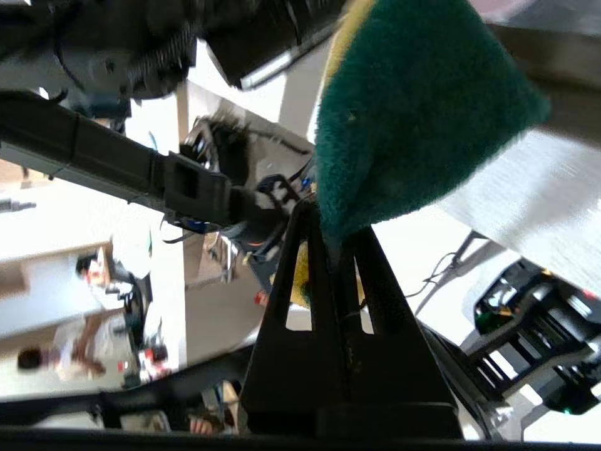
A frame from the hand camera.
**Need to know the nearer one: point (x=449, y=300) or point (x=484, y=225).**
Looking at point (x=449, y=300) and point (x=484, y=225), what sits nearer the lens is point (x=484, y=225).

**How far from the camera would you say point (x=543, y=19) is?**
Along the camera's viewing axis, point (x=543, y=19) is 18.9 inches out.

**How far away from the viewer does point (x=33, y=354) sit?**
Point (x=33, y=354) appears at a camera distance of 114.7 inches.

